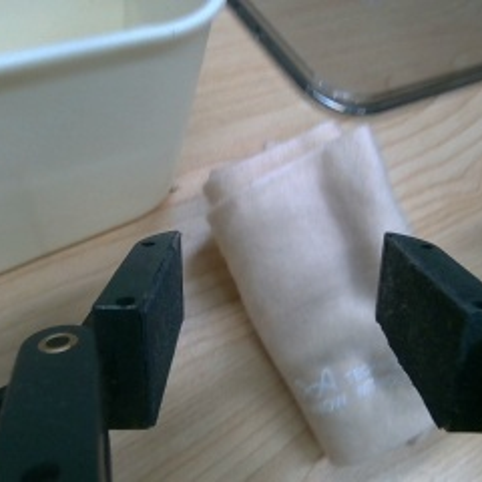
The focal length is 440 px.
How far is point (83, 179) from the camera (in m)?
0.114
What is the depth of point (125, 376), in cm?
7.2
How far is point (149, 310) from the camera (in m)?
0.073
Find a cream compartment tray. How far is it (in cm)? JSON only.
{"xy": [1, 105], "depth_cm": 8.0}
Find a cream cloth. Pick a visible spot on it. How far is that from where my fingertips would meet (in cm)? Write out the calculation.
Where the fingertips would meet: pixel (276, 270), depth ~ 11.4 cm
Cream cloth: pixel (302, 201), depth ~ 11.8 cm
Forward = object depth - fingertip depth = 11.8 - 11.4 = 0.4 cm
Right of the fingertips ~ 0.7 cm
Down from the fingertips ~ -1.8 cm
Distance = sqrt(forward**2 + right**2 + down**2) = sqrt(0.4**2 + 0.7**2 + (-1.8)**2) = 2.0 cm
